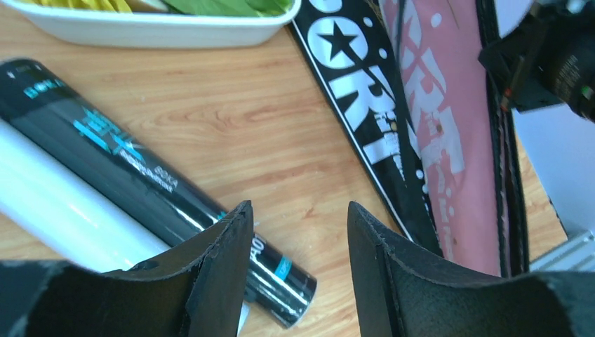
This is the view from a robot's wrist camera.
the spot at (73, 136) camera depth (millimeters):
295
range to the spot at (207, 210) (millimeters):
320
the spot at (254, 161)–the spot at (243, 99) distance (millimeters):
95
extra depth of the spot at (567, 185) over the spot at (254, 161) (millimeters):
216
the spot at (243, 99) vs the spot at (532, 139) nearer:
spot at (243, 99)
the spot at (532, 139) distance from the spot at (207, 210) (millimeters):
715
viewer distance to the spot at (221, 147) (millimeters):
408
